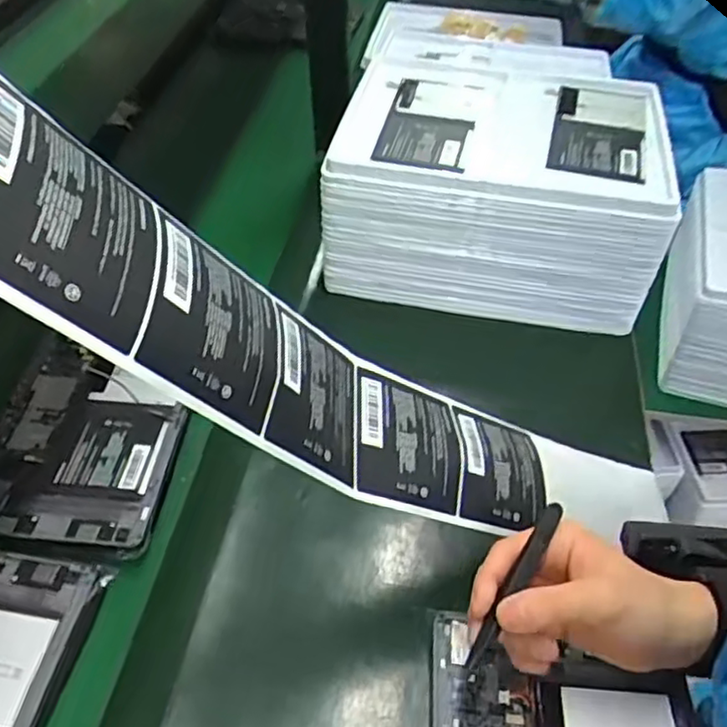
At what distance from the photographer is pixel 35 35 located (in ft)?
4.538

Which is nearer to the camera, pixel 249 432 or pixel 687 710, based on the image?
pixel 249 432

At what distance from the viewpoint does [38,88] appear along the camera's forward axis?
1518 mm

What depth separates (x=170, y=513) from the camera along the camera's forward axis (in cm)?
51.6

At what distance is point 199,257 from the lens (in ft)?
0.951

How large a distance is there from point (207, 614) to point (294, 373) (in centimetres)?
26.2

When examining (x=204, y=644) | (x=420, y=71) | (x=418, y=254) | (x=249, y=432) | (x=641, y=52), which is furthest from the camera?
(x=641, y=52)

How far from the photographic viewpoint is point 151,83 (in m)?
1.223

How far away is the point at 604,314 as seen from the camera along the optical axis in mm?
681

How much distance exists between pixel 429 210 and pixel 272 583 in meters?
0.361

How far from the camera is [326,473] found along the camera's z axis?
0.342m

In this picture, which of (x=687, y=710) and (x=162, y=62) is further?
(x=162, y=62)

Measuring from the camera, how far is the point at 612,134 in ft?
2.219

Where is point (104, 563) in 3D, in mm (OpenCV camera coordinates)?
(-198, 153, 502)

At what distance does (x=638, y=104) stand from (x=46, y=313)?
0.700 meters

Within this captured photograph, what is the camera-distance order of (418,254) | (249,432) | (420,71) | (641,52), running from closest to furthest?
(249,432), (418,254), (420,71), (641,52)

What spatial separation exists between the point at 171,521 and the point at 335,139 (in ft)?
1.615

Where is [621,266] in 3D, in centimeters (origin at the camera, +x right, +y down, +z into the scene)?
(24.8, -9.3, 64.0)

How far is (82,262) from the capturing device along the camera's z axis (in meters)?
0.225

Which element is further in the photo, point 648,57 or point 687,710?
point 648,57

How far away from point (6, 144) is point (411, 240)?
0.474 m

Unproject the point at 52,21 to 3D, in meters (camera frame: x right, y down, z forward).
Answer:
(-0.646, -0.709, 1.357)

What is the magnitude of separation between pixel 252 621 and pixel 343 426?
0.741ft
